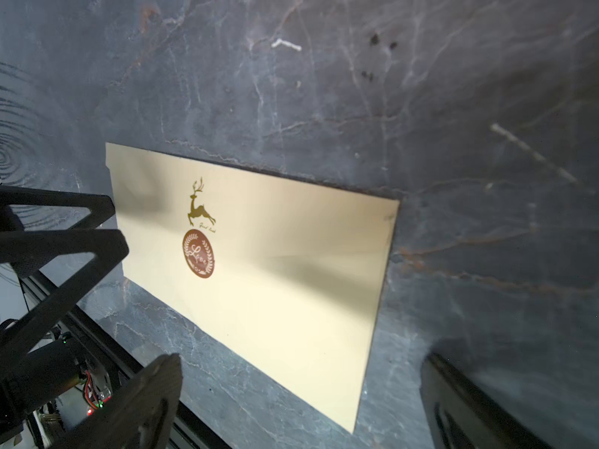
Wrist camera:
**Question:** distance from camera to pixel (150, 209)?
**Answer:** Somewhere near 7.2 in.

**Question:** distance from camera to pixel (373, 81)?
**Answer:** Somewhere near 3.4 in.

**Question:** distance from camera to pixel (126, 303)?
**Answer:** Somewhere near 9.6 in.

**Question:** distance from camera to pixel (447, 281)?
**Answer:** Somewhere near 3.4 in.

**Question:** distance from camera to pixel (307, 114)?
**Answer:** Somewhere near 4.0 in.

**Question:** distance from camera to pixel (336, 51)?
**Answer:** Somewhere near 3.5 in.

